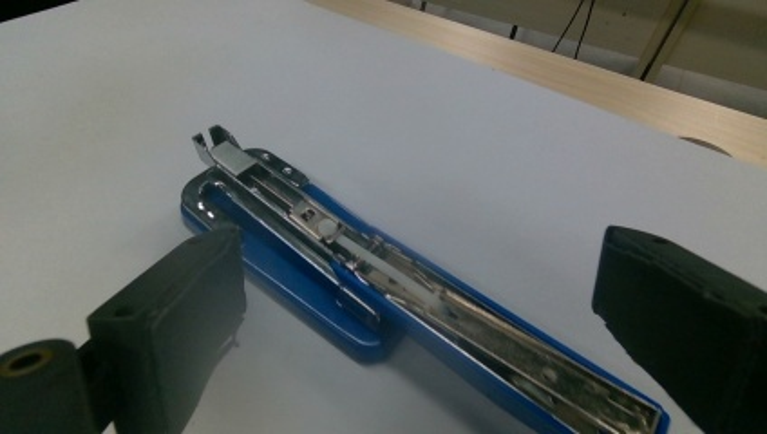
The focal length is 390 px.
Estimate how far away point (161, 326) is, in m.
0.058
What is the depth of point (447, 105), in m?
0.273
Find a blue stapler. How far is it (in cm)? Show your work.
Pixel: (360, 286)
Edge pixels: (381, 358), (440, 267)
Size in the image = √((440 - 381)² + (358 - 267)²) = 108 px
True size ≈ 4.3 cm
Distance from the camera = focal length × true size / size in the image = 390 × 4.3 / 108 = 15.5 cm
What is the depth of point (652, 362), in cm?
8.0
